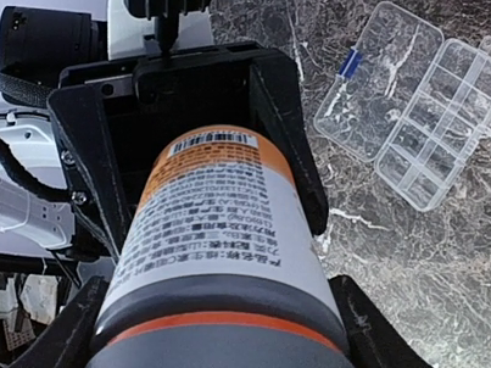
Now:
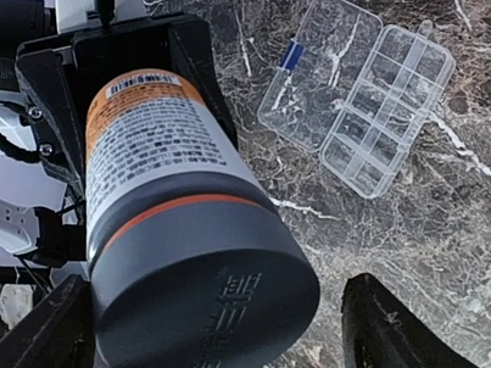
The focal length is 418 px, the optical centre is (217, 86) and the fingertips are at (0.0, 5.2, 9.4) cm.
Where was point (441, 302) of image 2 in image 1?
[486, 317]
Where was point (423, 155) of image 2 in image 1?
[478, 170]
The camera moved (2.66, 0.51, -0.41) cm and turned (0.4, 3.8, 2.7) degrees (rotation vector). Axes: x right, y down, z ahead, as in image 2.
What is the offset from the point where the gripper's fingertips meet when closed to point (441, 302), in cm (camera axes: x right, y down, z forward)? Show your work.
Match in image 1: (486, 317)
Lens distortion: too large to triangulate
Depth by eye ≈ 24.2 cm
Right of the camera ≈ 16.1 cm
Down from the camera ≈ 15.5 cm
Offset = (right, down, depth) − fingertips = (16.1, 15.5, 24.2) − (0.0, 5.2, 9.4) = (16.1, 10.3, 14.8) cm
Would closing now pinch that exact spot? no
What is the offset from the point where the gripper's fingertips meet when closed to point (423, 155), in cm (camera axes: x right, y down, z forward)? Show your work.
Match in image 1: (478, 170)
Lens distortion: too large to triangulate
Depth by eye ≈ 28.3 cm
Right of the camera ≈ 15.3 cm
Down from the camera ≈ 5.2 cm
Offset = (right, down, depth) − fingertips = (15.3, 5.2, 28.3) − (0.0, 5.2, 9.4) = (15.3, 0.0, 18.9) cm
Would closing now pinch that exact spot? no
